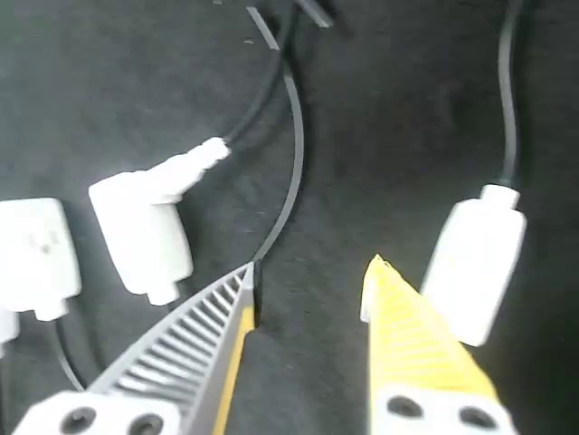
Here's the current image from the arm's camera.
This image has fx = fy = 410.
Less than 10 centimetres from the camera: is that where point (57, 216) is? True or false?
False.

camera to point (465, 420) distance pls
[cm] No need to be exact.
7 centimetres.

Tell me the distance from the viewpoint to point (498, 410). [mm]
72 millimetres.

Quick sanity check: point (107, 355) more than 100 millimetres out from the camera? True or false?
True.

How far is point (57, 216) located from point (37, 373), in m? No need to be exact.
0.09 metres.

